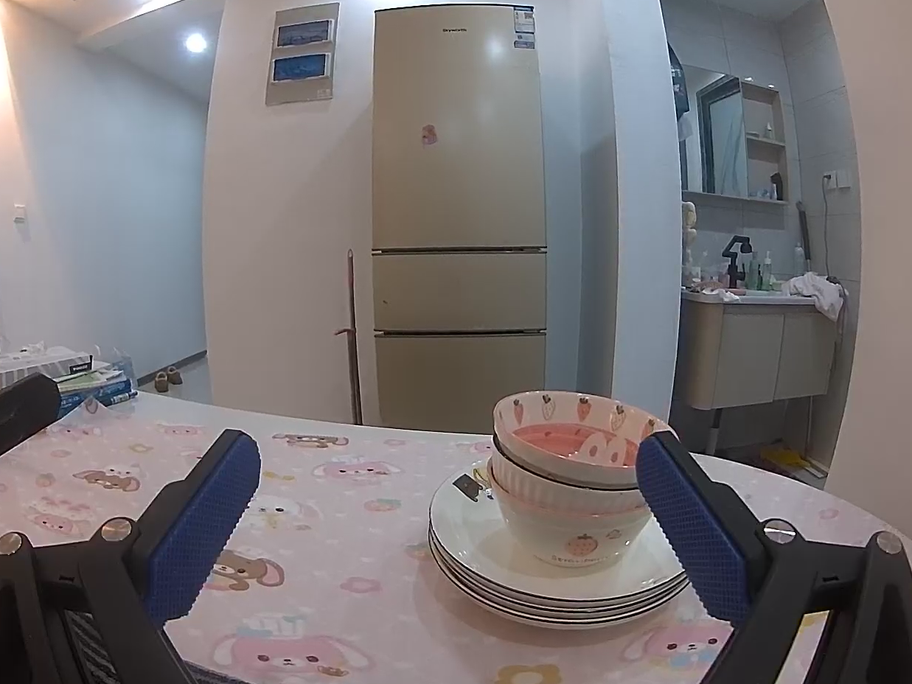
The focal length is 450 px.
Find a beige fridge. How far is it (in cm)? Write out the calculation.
Location: (459, 252)
Edge pixels: (373, 218), (544, 218)
Size in the image = 544 − 373 = 171 px
Real size ≈ 51.3 cm
Distance from the camera = focal length × real size ÷ size in the image = 450 × 51.3 ÷ 171 = 135.0 cm
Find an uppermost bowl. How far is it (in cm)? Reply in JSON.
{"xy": [574, 438], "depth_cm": 32.5}
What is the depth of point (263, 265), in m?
1.862
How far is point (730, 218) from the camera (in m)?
1.774
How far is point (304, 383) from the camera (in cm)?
188.8
